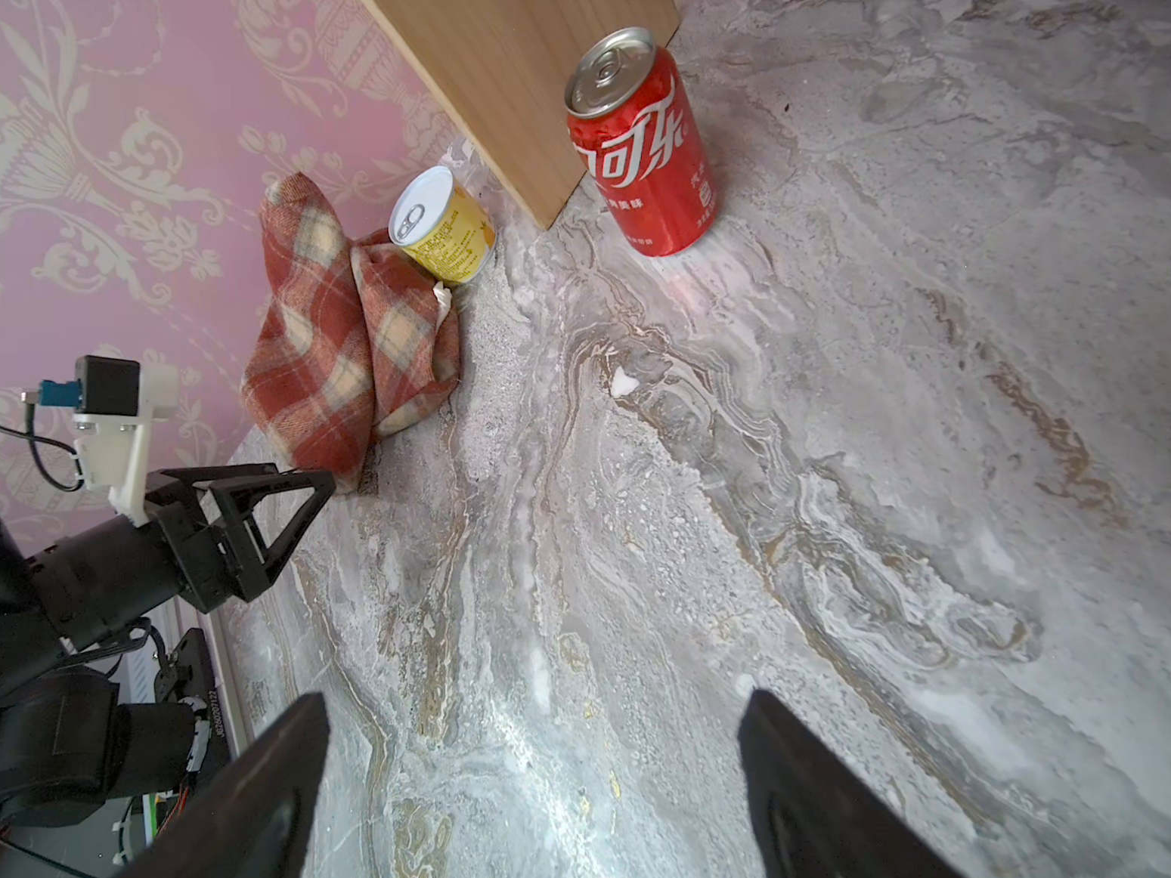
**What's the minimum gripper opening that fits around the red cola can at [633, 128]?
A: 6 centimeters
B: 9 centimeters
C: 14 centimeters**
A

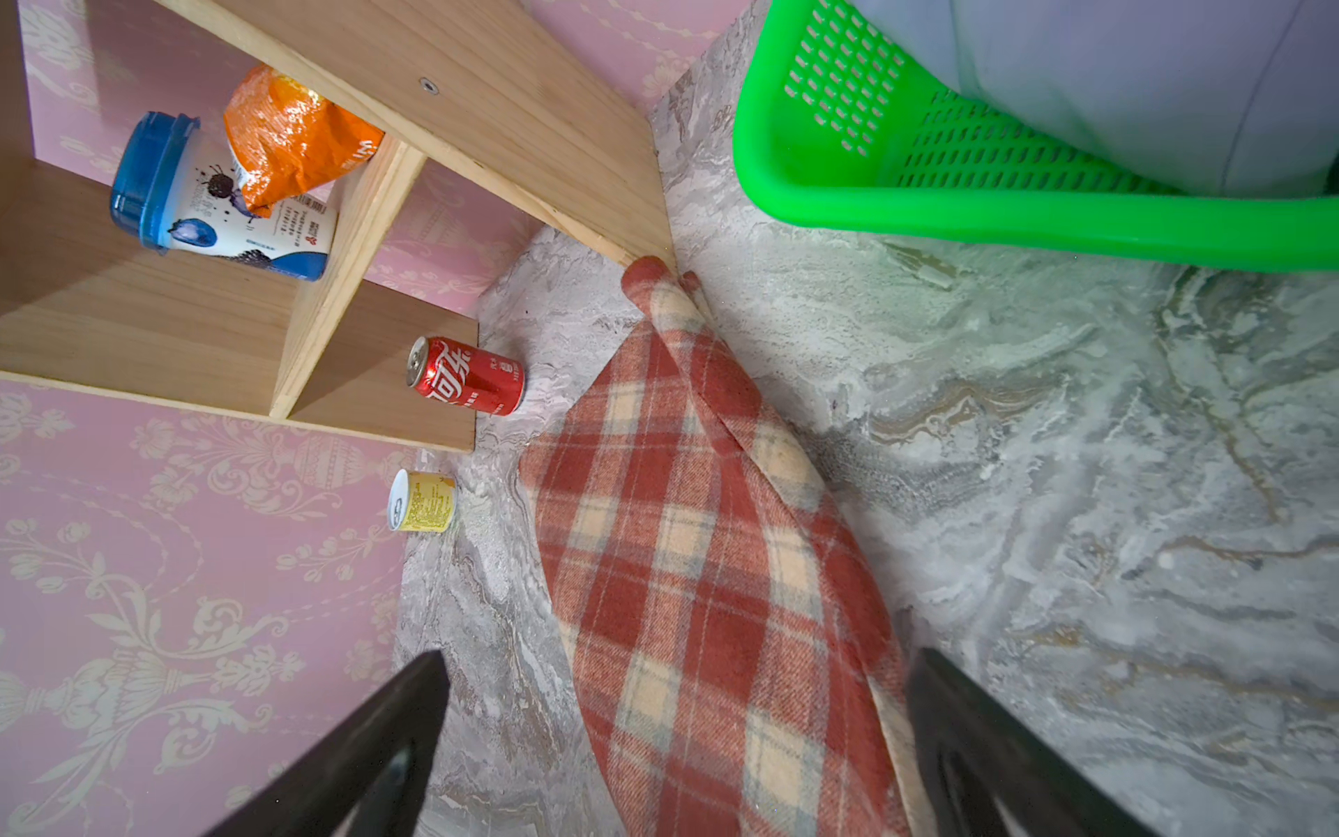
**What's the minimum gripper opening that fits around the red can at [457, 373]?
A: 4 centimeters
B: 9 centimeters
C: 6 centimeters**
C

